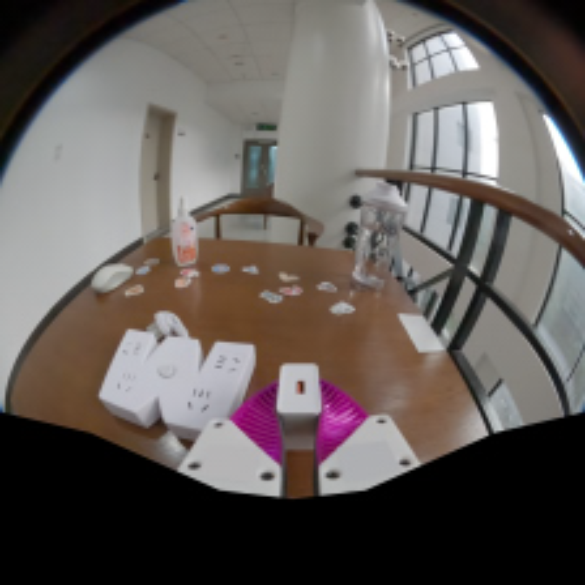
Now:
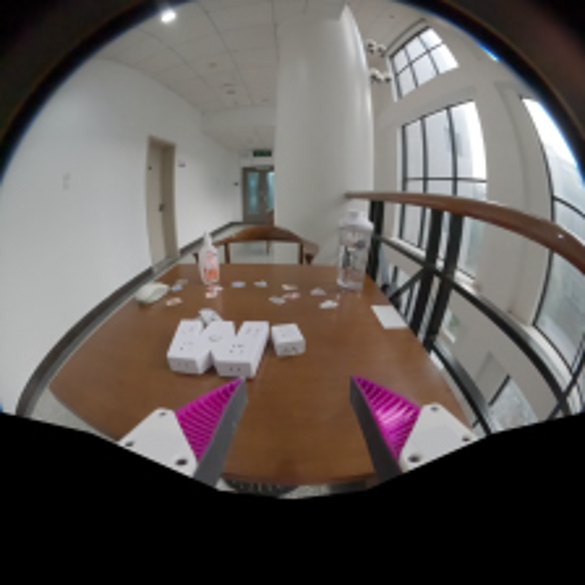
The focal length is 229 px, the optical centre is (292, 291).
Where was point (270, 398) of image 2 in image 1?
hidden
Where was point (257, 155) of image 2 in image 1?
[261, 129]
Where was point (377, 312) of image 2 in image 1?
[405, 324]
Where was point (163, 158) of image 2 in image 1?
[162, 126]
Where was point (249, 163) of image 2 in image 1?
[252, 136]
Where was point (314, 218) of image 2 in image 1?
[318, 193]
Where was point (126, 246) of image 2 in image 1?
[116, 217]
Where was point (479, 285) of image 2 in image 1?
hidden
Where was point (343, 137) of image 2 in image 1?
[357, 111]
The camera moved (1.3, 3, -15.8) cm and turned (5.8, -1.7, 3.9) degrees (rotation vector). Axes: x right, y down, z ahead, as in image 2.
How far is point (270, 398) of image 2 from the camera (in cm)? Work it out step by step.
Match in image 1: hidden, so can't triangulate
Depth ~ 27.3 cm
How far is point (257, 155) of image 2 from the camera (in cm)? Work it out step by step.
Match in image 1: (261, 129)
Lens distortion: too large to triangulate
Depth ~ 653.8 cm
